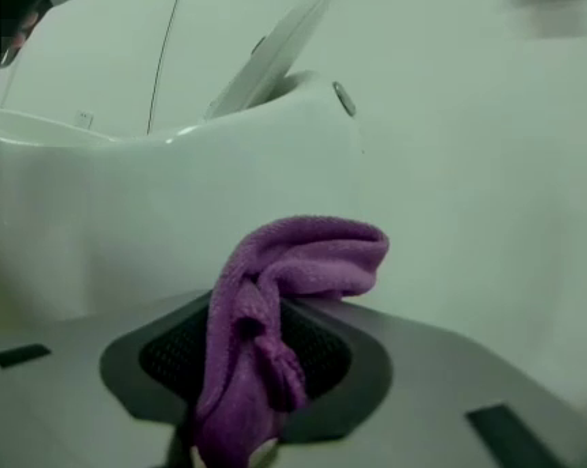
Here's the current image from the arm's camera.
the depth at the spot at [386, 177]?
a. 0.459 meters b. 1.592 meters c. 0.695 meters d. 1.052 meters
a
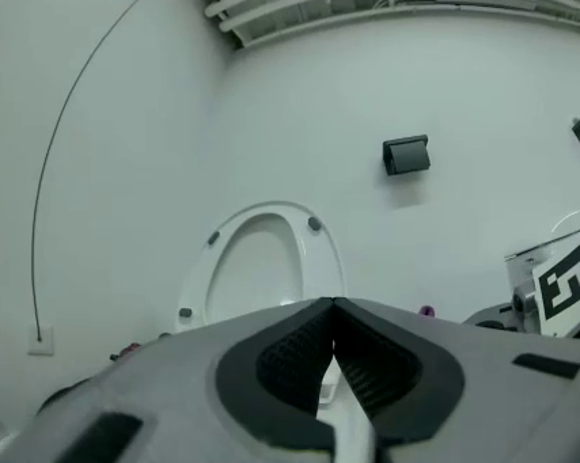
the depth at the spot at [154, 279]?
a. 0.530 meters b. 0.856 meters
b
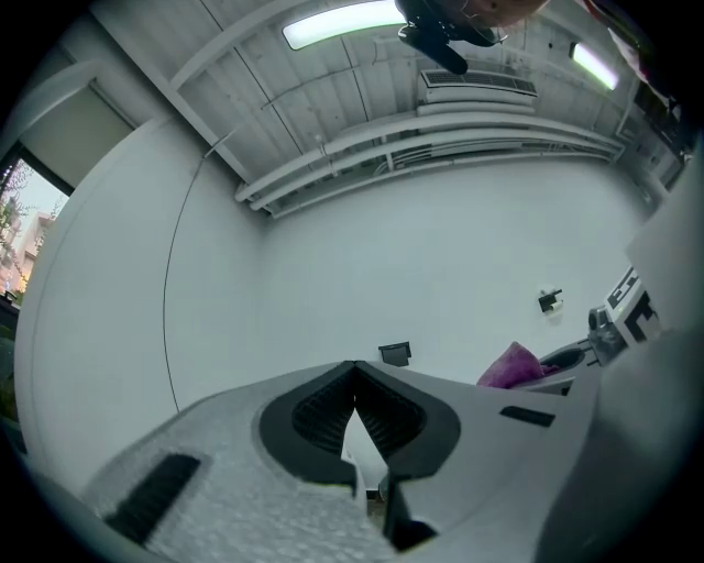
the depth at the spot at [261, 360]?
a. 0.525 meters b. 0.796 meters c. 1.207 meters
c
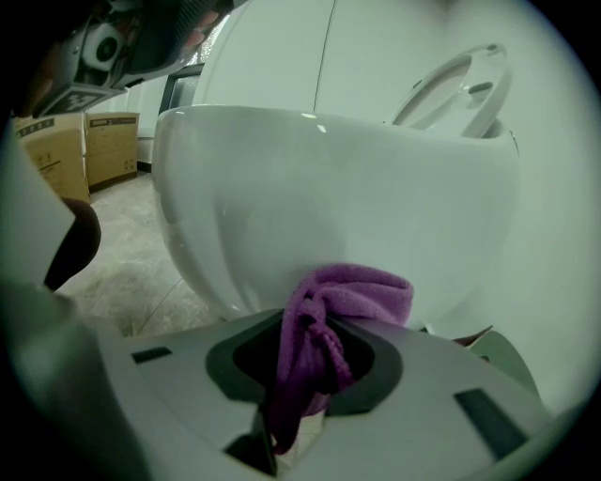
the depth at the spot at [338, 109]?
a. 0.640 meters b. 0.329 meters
a
